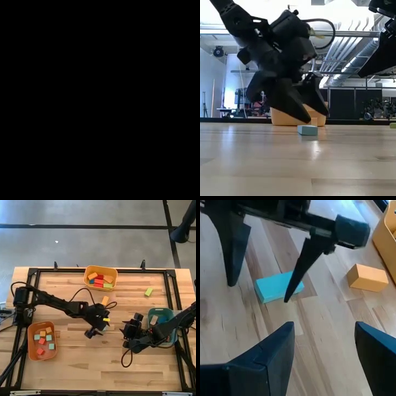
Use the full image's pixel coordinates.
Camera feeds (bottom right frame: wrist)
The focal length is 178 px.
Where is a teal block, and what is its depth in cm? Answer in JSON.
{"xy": [278, 288], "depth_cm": 22.7}
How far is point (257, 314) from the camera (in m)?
0.219
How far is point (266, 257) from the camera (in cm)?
26.8
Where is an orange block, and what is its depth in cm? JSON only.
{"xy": [368, 276], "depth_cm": 28.5}
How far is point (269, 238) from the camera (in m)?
0.292
